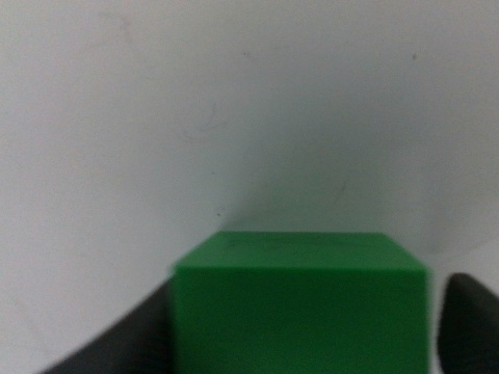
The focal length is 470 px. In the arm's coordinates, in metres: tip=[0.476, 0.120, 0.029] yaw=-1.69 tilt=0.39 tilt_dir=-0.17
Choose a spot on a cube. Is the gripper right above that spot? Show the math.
Cube: at (300, 301)
Spot straight below the gripper: (314, 316)
Error right in the picture ≈ -0.005 m
Error up in the picture ≈ 0.010 m
Picture right, in the arm's axes = (cos(yaw), sin(yaw)) = (cos(-1.69), sin(-1.69)) = (-0.119, -0.993)
Picture up, in the arm's axes = (-sin(yaw), cos(yaw)) = (0.993, -0.119)
Move = error right × picture right + error up × picture up = -0.005 × (-0.119, -0.993) + 0.010 × (0.993, -0.119) = (0.011, 0.004) m
Target = tip + move = (0.476, 0.120) + (0.011, 0.004) = (0.487, 0.124) m
Distance to move = √(0.011² + 0.004²) = 0.012 m
Lined up (within 0.02 m)? 0.012 < 0.02, so yes
